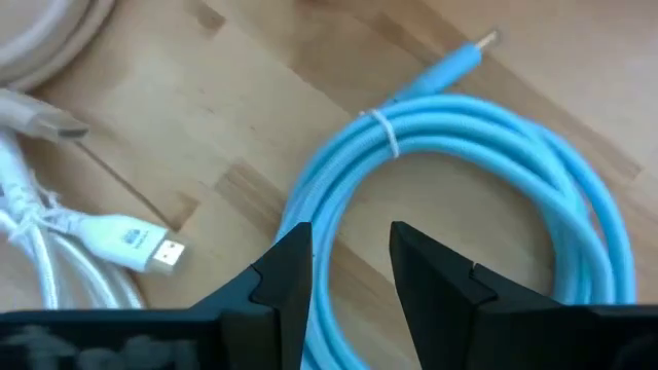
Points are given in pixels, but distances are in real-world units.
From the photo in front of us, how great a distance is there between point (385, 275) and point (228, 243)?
6.7 centimetres

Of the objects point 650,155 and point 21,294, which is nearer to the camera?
point 650,155

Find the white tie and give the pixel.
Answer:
[390,132]

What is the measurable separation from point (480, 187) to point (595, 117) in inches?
2.08

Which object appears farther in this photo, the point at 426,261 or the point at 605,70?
the point at 605,70

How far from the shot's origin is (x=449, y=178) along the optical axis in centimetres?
13.5

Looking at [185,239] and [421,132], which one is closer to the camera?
[421,132]

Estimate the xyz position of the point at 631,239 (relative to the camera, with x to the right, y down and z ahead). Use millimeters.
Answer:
(117, 21, 127)

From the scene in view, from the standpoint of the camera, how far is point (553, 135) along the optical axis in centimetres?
12.1

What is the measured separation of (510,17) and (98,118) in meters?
0.184

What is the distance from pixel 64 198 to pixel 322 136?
12.0 cm

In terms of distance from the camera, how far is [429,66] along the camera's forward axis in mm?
138

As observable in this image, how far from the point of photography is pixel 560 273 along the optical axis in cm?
12.5

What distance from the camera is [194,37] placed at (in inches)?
5.86

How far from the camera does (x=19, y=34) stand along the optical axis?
0.510 feet

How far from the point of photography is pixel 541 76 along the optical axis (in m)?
0.134

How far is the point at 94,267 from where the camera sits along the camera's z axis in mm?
133

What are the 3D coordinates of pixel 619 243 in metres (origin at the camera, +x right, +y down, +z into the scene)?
(0.103, 0.021, 0.116)

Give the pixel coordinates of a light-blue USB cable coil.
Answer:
(465, 122)
